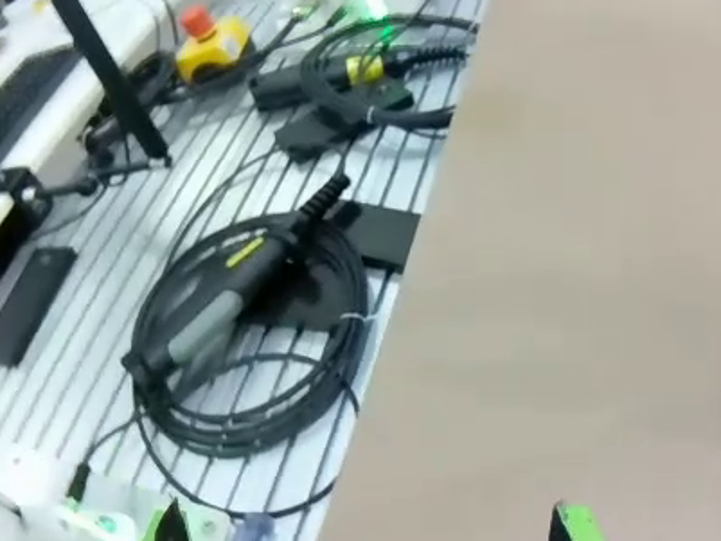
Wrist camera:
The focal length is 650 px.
lens-to-yellow stop button at 213,45 distance - 0.78 metres
depth at the spot at pixel 443,135 - 0.64 metres
camera range to the spot at pixel 193,329 - 0.50 metres
nearer to lens (the spot at pixel 615,522 / the spot at pixel 90,301) - The spot at pixel 615,522
